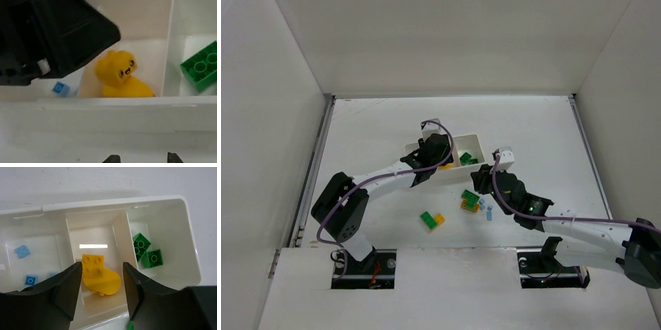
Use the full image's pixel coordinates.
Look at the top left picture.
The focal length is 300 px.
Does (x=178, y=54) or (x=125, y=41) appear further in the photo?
(x=125, y=41)

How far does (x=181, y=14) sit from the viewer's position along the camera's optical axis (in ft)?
1.088

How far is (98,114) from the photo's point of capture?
28.5 cm

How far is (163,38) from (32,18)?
21.3 cm

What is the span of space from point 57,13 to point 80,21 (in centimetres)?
2.1

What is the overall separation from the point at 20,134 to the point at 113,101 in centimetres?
19.8

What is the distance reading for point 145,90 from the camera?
0.998 ft

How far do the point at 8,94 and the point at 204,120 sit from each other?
22.6 cm

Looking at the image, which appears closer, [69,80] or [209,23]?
[209,23]

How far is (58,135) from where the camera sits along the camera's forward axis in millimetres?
371

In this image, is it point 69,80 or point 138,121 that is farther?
point 69,80

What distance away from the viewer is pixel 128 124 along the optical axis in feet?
1.007

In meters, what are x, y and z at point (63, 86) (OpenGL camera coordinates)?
(-0.055, -0.007, -0.388)

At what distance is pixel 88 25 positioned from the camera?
0.232 metres

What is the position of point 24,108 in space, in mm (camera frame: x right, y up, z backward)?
(-80, -27, -301)

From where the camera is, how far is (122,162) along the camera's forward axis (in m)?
0.318

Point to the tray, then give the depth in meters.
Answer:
[137,116], 0.275 meters

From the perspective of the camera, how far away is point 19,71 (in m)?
0.200
